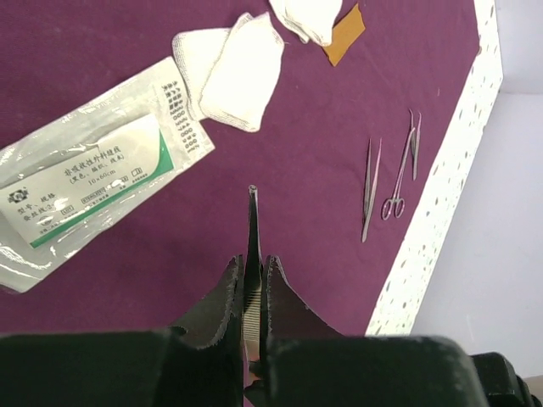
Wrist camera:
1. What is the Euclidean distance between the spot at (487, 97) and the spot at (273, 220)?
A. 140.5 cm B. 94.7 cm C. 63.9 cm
C
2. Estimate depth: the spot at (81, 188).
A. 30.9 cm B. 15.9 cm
B
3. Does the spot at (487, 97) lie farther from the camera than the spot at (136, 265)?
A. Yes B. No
A
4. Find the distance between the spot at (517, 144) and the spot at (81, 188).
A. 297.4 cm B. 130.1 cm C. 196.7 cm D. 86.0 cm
D
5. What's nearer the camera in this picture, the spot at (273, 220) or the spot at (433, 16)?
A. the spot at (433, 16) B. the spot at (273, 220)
B
